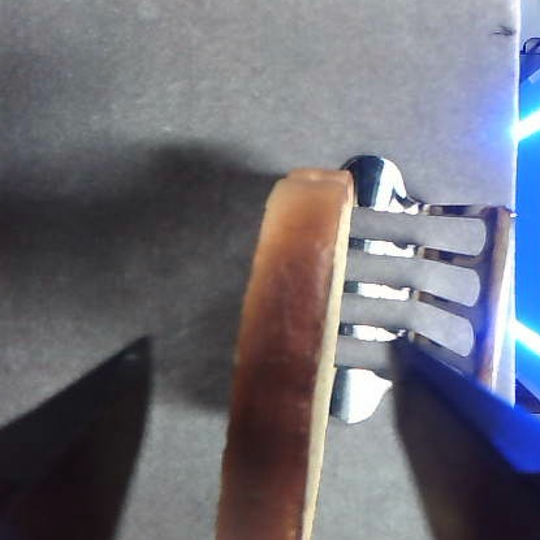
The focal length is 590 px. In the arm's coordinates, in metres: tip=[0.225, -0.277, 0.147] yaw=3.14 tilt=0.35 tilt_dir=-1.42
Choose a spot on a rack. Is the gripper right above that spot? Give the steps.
Rack: at (424, 294)
Where the gripper would land: (274, 376)
Offset right in the picture ~ 0.058 m
Offset up in the picture ~ 0.001 m
Picture right, in the arm's axes = (cos(yaw), sin(yaw)) = (cos(3.14), sin(3.14)) = (-1.000, 0.002)
Picture up, in the arm's axes = (-sin(yaw), cos(yaw)) = (-0.002, -1.000)
Move = offset right * picture right + offset up * picture up = 0.058 * (-1.000, 0.002) + 0.001 * (-0.002, -1.000) = (-0.058, -0.001) m
New position = tip + move = (0.225, -0.277) + (-0.058, -0.001) = (0.167, -0.278) m
Length of the move = sqrt((-0.058)**2 + (-0.001)**2) = 0.058 m
Lined up (within 0.02 m)? 0.058 >= 0.02, so no
